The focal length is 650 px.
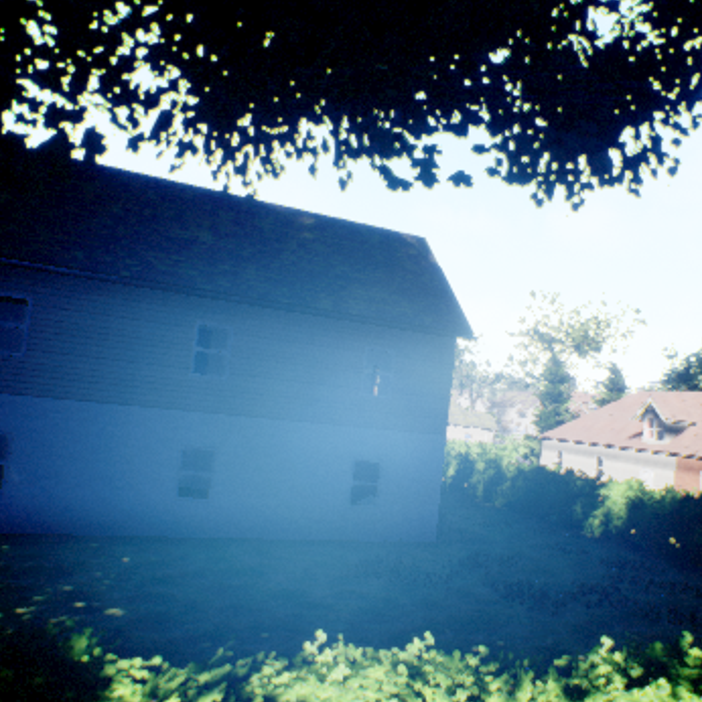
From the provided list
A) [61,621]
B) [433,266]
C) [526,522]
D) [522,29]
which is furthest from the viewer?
[526,522]

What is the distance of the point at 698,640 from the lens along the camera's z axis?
40.9 ft

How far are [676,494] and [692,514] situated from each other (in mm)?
919

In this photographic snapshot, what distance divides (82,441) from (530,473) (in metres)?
19.0

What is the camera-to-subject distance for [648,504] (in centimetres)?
2226

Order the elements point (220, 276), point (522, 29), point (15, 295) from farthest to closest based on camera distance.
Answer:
point (220, 276)
point (15, 295)
point (522, 29)

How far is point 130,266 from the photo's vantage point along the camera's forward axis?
19.0 metres

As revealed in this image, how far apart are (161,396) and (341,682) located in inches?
599

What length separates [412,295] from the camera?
22386 mm

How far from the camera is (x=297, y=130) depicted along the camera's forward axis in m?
15.8

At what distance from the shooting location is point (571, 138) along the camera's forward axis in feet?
23.7

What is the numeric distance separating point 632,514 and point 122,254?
19640mm

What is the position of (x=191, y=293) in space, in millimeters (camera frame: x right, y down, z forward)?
(-4257, -1567, 18877)

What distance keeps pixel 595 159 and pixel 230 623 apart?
9.81 meters

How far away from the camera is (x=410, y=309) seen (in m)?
21.5

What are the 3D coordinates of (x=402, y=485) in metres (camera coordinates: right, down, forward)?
(1.75, 4.35, 20.66)

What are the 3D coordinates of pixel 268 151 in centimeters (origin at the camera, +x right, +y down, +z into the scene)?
(-178, -458, 1562)

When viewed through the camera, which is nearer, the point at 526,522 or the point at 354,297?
the point at 354,297

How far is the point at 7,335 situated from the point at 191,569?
16040 mm

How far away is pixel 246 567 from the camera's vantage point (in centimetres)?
1597

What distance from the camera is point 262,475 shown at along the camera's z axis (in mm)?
19504

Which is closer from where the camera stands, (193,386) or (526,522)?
(193,386)

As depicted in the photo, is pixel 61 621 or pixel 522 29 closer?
pixel 61 621
